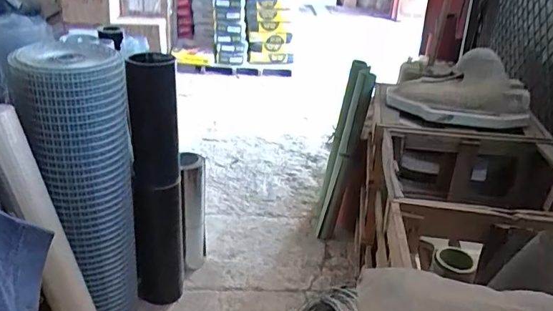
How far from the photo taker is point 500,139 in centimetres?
167.6

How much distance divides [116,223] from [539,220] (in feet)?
4.279

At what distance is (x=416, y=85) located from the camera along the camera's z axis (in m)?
1.873

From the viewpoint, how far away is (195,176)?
2140 millimetres

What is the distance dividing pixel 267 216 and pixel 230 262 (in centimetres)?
41.6

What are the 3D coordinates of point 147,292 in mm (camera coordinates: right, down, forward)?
(-527, 563, 1975)

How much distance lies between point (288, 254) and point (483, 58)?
124.9 cm

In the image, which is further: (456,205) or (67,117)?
(67,117)

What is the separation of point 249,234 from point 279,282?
355 millimetres

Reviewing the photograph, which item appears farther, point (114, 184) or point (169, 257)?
point (169, 257)

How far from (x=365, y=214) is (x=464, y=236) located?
0.720 meters

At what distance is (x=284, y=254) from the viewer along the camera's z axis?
91.70 inches

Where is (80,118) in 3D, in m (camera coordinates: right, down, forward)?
(-0.589, -0.112, 1.451)

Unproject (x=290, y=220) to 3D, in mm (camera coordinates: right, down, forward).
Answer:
(75, 360, 2668)

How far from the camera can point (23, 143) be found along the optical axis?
139.6 centimetres

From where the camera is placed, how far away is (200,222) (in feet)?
7.444

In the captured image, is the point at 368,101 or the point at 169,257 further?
the point at 368,101

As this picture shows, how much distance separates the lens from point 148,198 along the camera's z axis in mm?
1856

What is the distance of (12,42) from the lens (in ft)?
5.994

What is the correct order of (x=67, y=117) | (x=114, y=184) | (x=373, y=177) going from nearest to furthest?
1. (x=67, y=117)
2. (x=114, y=184)
3. (x=373, y=177)

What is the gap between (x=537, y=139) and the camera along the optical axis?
1593mm

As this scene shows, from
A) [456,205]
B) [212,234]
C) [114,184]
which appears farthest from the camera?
[212,234]

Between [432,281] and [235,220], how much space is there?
80.22 inches
